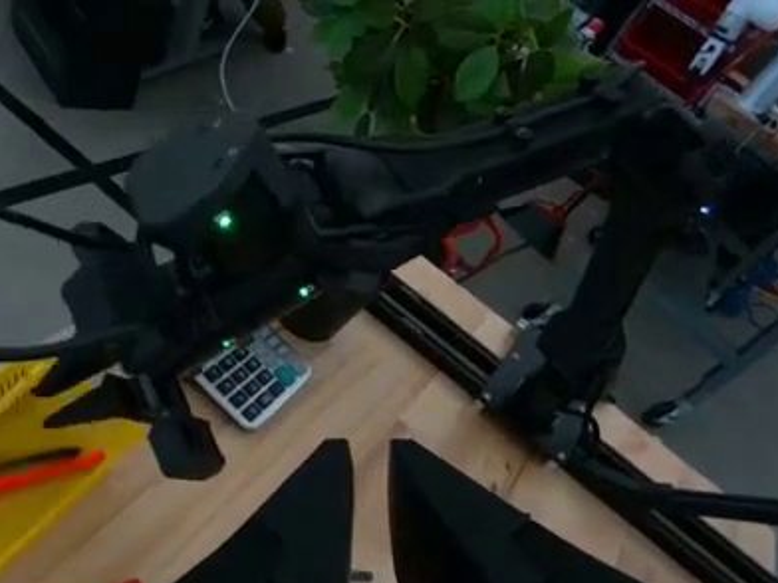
gripper line to the red pen seen at (x=16, y=480), vertical (wrist cam): down by 191 millimeters
the red pen seen at (x=16, y=480) sideways correction: left by 236 millimeters
forward distance from the fingertips along the approach axis to the red pen seen at (x=16, y=480): 322 millimeters
